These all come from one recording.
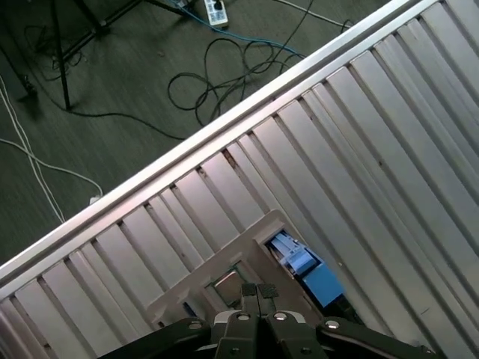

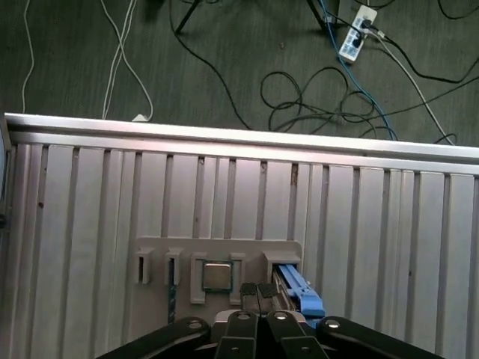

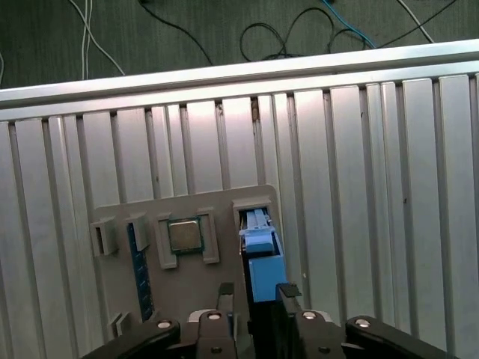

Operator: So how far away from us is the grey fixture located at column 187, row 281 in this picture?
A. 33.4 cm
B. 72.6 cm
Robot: A
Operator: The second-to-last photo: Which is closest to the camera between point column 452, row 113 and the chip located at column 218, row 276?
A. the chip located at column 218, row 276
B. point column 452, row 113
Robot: A
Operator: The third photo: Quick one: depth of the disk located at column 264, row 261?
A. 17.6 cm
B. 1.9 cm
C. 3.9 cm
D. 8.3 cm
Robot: A
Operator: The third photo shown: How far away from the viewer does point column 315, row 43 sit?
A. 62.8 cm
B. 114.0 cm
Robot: B
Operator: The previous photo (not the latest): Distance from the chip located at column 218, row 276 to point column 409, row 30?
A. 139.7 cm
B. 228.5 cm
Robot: A
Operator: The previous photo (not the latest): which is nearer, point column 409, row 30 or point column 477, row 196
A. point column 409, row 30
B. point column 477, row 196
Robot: B
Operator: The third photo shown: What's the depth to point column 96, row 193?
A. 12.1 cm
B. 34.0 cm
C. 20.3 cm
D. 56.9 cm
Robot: B
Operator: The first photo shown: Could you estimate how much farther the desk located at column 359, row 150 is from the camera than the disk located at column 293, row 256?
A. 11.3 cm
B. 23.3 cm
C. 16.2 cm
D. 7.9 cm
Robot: C
